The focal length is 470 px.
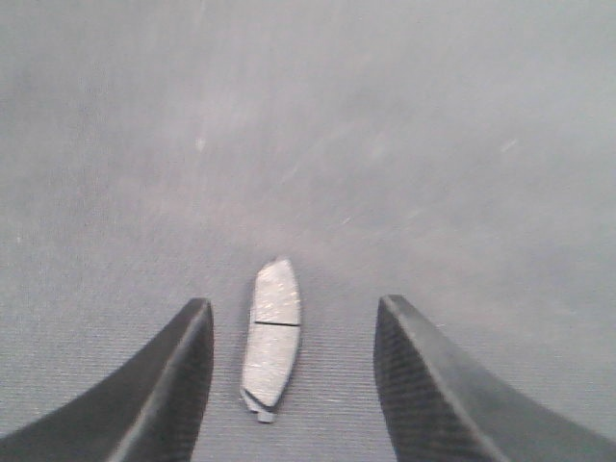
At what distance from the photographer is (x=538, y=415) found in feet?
0.23

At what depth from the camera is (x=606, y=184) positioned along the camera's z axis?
410 millimetres

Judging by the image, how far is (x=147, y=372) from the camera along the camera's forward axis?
0.269 ft

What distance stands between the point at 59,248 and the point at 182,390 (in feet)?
1.04

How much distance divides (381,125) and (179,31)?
0.760 feet

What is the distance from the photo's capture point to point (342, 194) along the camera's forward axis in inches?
15.63

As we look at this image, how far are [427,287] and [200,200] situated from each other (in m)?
0.19

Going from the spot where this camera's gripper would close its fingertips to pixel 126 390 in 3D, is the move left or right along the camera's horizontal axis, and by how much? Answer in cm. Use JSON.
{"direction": "left", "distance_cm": 2.7}

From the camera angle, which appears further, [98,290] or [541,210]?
[541,210]

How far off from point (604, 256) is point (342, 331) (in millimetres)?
218

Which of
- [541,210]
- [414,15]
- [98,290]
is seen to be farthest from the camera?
[414,15]

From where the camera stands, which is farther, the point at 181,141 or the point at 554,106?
the point at 554,106

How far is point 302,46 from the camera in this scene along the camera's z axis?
485 millimetres

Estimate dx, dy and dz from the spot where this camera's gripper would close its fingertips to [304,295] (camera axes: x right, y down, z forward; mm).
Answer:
(6, 34, 231)

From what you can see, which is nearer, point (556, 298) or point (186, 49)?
point (556, 298)

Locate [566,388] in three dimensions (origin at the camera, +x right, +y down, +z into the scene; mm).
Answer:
(183, 121, 324)

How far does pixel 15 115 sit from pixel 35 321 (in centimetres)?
19.9

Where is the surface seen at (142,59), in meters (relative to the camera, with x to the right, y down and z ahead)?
(-0.150, -0.148, 0.470)

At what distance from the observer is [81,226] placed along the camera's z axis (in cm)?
37.5

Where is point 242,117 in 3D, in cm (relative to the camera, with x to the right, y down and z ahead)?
(-5.0, -8.4, 43.6)

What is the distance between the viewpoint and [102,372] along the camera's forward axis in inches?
12.61

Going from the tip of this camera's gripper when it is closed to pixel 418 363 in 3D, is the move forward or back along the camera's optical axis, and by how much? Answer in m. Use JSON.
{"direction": "back", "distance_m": 0.030}

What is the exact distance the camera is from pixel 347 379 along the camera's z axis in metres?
0.32

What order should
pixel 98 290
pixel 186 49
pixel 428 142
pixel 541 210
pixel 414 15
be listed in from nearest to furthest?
pixel 98 290
pixel 541 210
pixel 428 142
pixel 186 49
pixel 414 15

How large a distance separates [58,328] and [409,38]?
419 mm

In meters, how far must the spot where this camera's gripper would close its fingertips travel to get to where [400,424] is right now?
0.03

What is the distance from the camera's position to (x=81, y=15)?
49.9 cm
